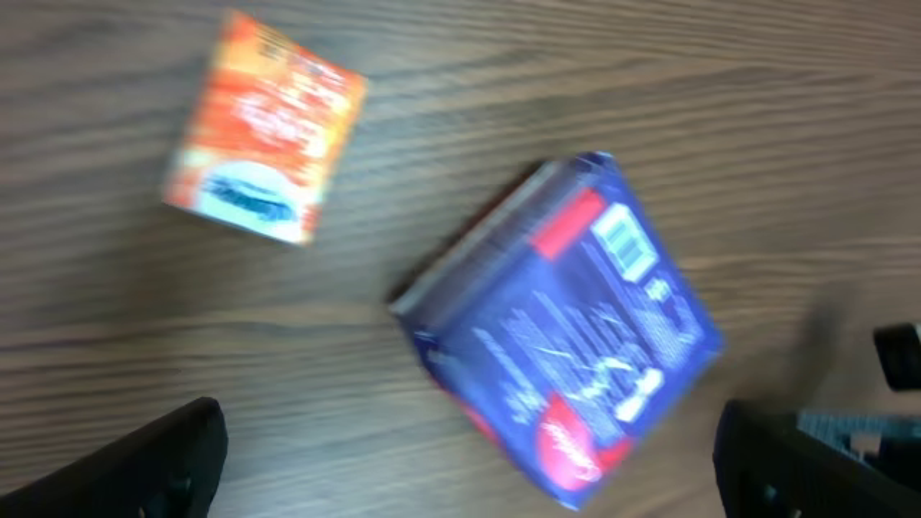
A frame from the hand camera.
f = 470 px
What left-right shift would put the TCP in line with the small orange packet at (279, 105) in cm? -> 6.8 cm to the left.
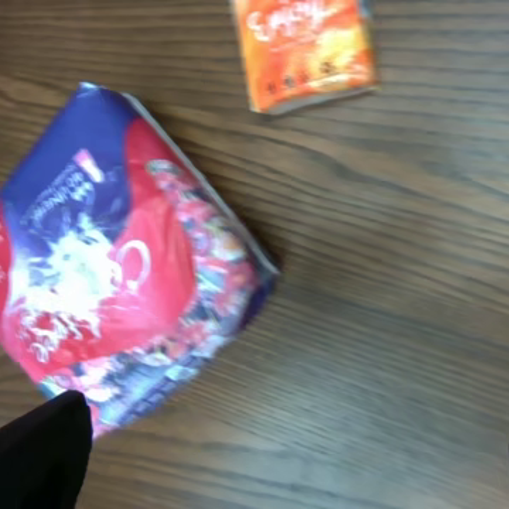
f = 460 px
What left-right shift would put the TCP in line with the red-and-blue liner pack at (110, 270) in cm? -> 7.6 cm to the left.
